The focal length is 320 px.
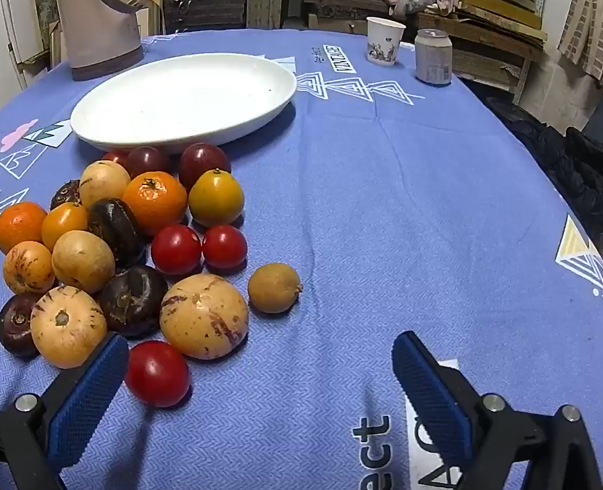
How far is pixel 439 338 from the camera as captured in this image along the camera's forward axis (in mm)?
171

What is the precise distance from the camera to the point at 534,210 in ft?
0.864

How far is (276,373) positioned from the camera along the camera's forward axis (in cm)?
15.3

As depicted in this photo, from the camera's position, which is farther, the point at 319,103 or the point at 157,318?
the point at 319,103

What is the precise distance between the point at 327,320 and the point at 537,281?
0.585 ft

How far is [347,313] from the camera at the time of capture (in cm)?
17.9

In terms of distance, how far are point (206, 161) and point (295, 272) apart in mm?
108

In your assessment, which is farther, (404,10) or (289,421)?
(404,10)

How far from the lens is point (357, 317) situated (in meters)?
0.178

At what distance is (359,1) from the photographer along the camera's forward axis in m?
0.950

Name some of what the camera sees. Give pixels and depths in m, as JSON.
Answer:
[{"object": "empty white oval plate", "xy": [186, 98], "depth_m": 0.347}, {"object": "paper cup", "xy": [385, 41], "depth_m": 0.449}, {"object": "red tomato", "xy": [158, 372], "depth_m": 0.126}, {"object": "small grey jar", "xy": [433, 56], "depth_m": 0.407}]

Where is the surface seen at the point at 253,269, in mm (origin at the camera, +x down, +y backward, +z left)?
(15, -196, 29)

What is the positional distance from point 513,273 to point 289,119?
26.1cm

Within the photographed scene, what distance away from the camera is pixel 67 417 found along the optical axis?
0.180ft

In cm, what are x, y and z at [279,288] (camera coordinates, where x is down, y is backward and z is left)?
(2.3, -16.7, 1.1)

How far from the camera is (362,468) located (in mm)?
122

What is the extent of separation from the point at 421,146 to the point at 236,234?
0.227 meters

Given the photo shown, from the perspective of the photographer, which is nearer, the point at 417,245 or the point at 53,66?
the point at 417,245
